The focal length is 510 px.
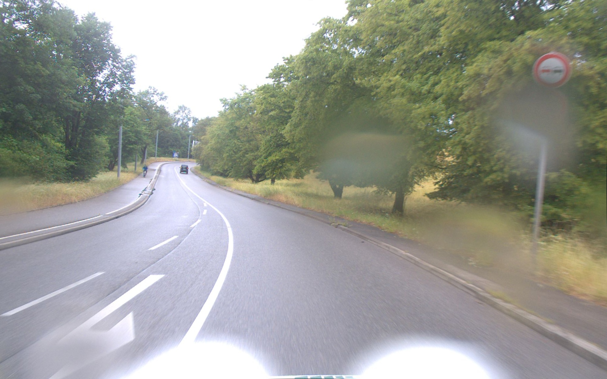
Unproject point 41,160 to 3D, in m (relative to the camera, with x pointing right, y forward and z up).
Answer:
(-16.98, 32.44, 1.57)

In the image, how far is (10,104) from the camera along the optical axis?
32156mm

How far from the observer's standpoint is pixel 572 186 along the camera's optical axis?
11.9 metres

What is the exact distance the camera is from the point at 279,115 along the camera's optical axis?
39.0 metres

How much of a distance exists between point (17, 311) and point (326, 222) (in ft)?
48.0

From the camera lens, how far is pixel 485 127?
1296 cm

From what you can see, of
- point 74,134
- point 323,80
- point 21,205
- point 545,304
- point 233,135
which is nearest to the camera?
point 545,304

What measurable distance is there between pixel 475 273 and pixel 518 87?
4507 mm

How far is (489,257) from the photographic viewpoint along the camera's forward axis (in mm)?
9875

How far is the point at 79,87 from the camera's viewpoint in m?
35.9

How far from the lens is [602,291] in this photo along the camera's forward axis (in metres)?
6.64

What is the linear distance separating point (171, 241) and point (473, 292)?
864cm

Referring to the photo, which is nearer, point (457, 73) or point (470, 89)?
point (470, 89)

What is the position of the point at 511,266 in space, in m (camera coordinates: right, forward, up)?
(3.63, 9.15, -1.37)

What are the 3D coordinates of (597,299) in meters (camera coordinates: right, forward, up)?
(3.77, 6.65, -1.41)

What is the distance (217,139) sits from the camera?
225 ft

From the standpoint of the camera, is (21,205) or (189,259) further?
(21,205)

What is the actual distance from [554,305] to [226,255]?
22.3ft

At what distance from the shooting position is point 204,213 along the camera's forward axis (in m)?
24.5

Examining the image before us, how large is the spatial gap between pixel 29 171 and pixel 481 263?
1150 inches

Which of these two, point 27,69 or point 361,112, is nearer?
point 361,112

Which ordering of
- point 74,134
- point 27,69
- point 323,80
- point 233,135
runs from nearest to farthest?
point 323,80, point 27,69, point 74,134, point 233,135

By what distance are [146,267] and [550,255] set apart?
6942mm
